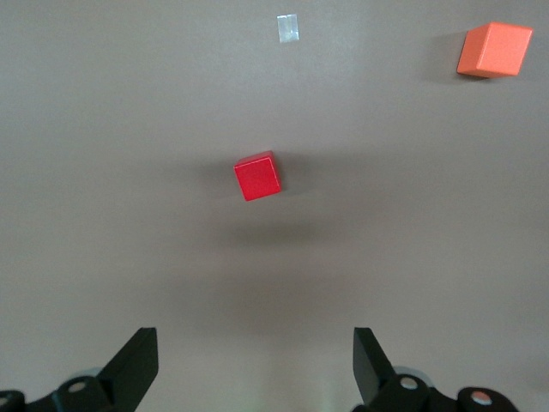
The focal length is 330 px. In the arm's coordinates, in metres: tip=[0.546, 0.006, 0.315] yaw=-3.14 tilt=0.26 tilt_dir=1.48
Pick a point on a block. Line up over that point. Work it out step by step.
Block: pixel (496, 46)
Where the gripper would land: (273, 184)
Gap right in the picture ≈ 0.252 m
Gap up in the picture ≈ 0.155 m
Picture right, in the arm's axes = (cos(yaw), sin(yaw)) = (cos(-3.14), sin(-3.14)) = (-1.000, -0.002)
Picture up, in the arm's axes = (-sin(yaw), cos(yaw)) = (0.002, -1.000)
Move = gap right * picture right + gap up * picture up = 0.252 * (-1.000, -0.002) + 0.155 * (0.002, -1.000) = (-0.252, -0.156) m
Target = tip + move = (0.546, 0.006) + (-0.252, -0.156) = (0.294, -0.150) m
Length of the move = sqrt((-0.252)^2 + (-0.156)^2) = 0.296 m
Lined up to begin with (within 0.02 m)? 0.296 >= 0.02, so no
